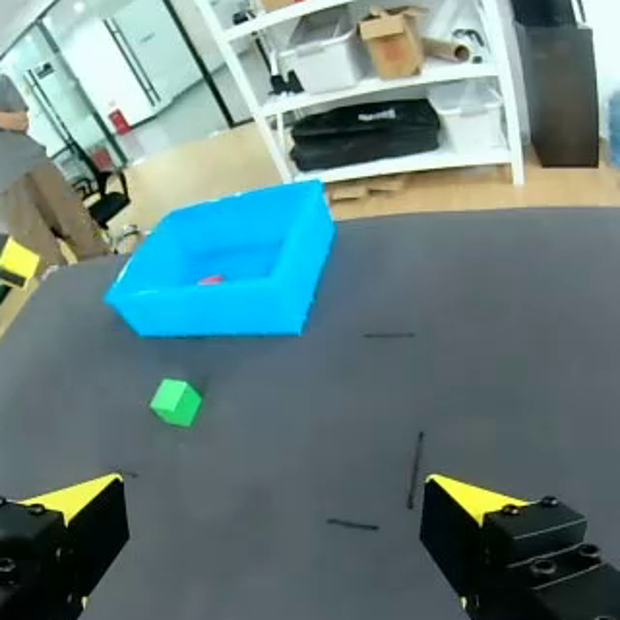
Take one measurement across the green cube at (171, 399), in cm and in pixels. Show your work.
Actual size ≈ 4.5 cm
Edges: (155, 391), (198, 413)
Apparent size = √((198 − 155)² + (413 − 391)²) = 48 px
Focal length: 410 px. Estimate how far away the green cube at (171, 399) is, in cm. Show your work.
Depth = focal length × actual size ÷ apparent size = 410 × 4.5 ÷ 48 = 38.4 cm
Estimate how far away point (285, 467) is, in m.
0.300
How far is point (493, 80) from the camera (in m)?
1.380
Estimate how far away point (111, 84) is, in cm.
321.2
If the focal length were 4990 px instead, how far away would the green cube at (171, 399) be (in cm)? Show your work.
Depth = focal length × actual size ÷ apparent size = 4990 × 4.5 ÷ 48 = 467.8 cm
